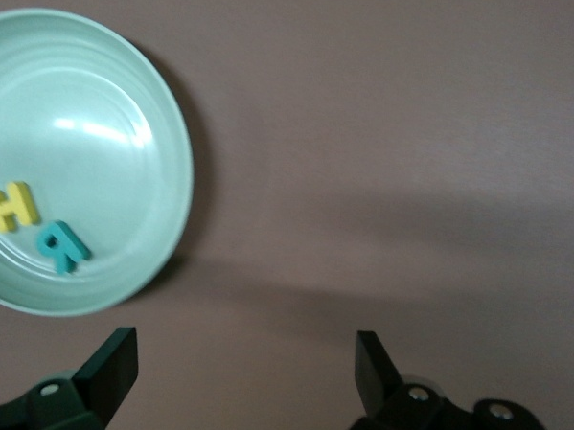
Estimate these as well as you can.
- To move the teal toy letter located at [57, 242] toward the middle of the image, do I slide it left or right?
- Right
- With respect to the teal toy letter, does a rightward slide of the gripper in the camera image move it away from it or toward it?
- Away from it
